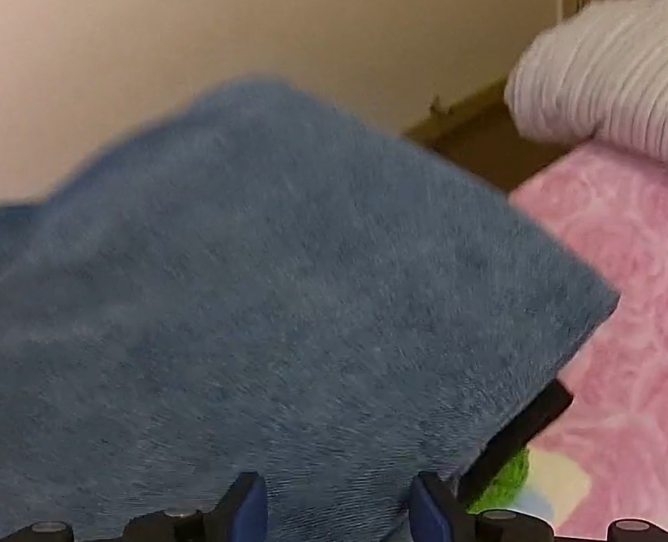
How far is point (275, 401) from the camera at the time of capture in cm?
18.5

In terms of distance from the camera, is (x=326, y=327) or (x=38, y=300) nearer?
(x=326, y=327)

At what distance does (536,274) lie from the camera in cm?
20.2

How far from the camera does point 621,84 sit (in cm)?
59.8

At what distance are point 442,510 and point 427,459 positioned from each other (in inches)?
2.59

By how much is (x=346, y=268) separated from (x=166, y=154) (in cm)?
11.4

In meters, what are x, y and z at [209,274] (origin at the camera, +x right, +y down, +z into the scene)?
(-0.047, 0.001, 0.226)

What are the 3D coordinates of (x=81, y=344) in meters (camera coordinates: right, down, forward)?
(-0.094, 0.025, 0.211)

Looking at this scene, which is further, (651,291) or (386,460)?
(651,291)

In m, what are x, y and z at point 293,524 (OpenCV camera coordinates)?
(-0.011, 0.068, 0.154)

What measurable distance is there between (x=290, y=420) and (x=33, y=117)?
3.433 feet

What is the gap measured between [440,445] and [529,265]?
0.239 ft

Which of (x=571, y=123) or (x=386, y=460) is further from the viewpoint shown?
(x=571, y=123)

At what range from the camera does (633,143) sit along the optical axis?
0.62 meters

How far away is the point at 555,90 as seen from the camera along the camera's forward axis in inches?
26.13

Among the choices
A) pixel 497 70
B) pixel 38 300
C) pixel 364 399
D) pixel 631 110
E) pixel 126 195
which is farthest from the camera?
pixel 497 70

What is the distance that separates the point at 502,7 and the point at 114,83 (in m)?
1.24

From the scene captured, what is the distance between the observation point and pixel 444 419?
17.5 centimetres

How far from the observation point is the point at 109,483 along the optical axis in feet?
0.54

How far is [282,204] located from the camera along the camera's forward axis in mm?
243

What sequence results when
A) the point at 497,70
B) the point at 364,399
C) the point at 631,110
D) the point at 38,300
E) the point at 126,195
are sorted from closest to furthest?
the point at 364,399
the point at 38,300
the point at 126,195
the point at 631,110
the point at 497,70

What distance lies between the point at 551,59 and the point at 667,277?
0.998 ft

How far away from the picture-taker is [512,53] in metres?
1.87
